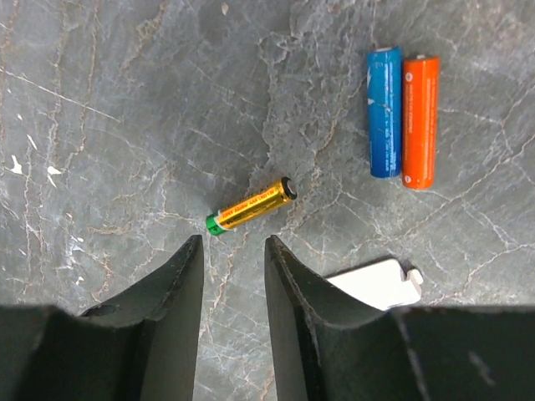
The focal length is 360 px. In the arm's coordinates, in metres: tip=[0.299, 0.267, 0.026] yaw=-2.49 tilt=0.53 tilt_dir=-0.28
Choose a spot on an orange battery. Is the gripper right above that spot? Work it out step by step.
Orange battery: at (420, 67)
Going straight down, the gripper lands at: (243, 227)
Error right in the picture ≈ 0.057 m
Error up in the picture ≈ 0.070 m
Picture right, in the arm's axes = (cos(yaw), sin(yaw)) = (cos(-2.49), sin(-2.49)) = (-0.795, -0.606)
Picture up, in the arm's axes = (-sin(yaw), cos(yaw)) = (0.606, -0.795)
Move = error right * picture right + error up * picture up = 0.057 * (-0.795, -0.606) + 0.070 * (0.606, -0.795) = (-0.003, -0.090) m
Target = tip + move = (0.299, 0.267) + (-0.003, -0.090) = (0.296, 0.177) m
Distance to move = sqrt((-0.003)^2 + (-0.090)^2) = 0.090 m
Lined up (within 0.02 m)? 0.090 >= 0.02, so no
